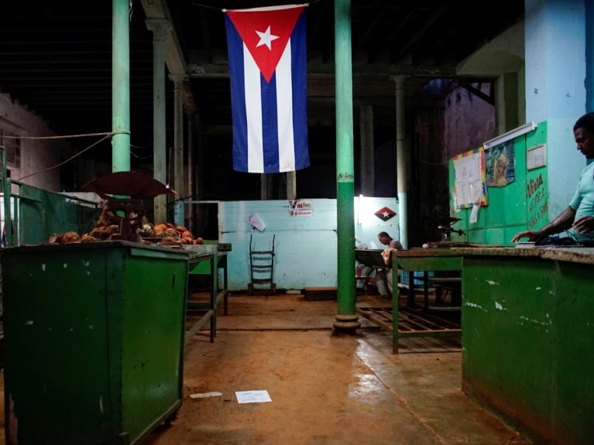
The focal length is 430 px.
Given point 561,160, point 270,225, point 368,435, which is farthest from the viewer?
point 270,225

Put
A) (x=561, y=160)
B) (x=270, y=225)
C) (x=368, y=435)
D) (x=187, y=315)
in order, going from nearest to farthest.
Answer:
(x=368, y=435) → (x=561, y=160) → (x=187, y=315) → (x=270, y=225)

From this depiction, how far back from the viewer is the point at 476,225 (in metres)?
6.74

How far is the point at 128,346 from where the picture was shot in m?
2.06

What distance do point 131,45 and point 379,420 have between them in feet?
28.8

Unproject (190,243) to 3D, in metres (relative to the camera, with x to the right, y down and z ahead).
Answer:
(-1.26, 0.25, 5.02)

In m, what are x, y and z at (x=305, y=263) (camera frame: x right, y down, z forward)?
(0.20, 1.00, 10.42)

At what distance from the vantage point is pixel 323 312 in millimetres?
7546

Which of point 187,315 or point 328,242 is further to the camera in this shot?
point 328,242

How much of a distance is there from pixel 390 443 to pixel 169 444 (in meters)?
1.31

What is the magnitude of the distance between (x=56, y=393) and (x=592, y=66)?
673cm

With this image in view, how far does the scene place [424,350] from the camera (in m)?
4.83

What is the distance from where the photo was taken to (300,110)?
17.9ft

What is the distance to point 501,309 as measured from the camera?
2.82 metres

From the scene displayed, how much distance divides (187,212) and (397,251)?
33.6ft

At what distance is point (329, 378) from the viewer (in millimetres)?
3805

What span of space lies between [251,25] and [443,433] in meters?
4.96

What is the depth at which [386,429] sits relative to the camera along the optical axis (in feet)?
8.96

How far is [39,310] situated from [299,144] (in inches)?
156

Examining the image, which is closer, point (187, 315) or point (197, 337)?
point (197, 337)

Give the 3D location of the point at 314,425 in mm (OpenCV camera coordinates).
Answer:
(114, 1324, 2800)

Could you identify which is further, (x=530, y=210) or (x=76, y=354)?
(x=530, y=210)

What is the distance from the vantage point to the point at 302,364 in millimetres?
4244
